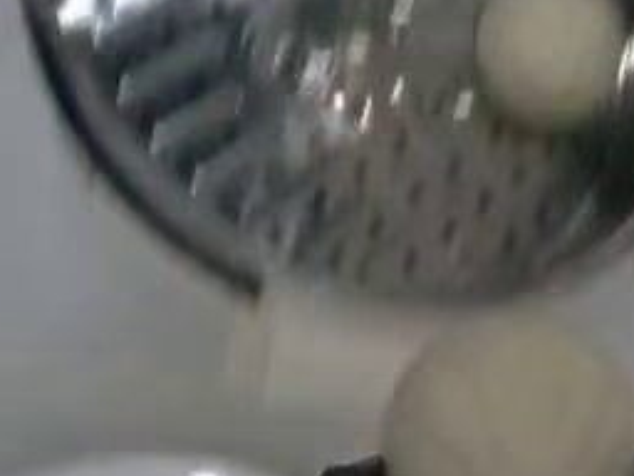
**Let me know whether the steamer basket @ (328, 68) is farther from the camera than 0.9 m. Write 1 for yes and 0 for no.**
0

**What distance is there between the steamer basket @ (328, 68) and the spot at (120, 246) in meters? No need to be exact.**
0.18 m

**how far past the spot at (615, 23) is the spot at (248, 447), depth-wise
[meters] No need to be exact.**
0.10 m

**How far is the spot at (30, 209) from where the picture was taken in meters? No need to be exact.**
0.48 m

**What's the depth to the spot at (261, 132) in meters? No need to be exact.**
0.37 m

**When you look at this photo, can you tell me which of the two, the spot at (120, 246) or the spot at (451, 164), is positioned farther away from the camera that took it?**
The spot at (120, 246)

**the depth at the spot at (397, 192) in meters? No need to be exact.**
0.38 m

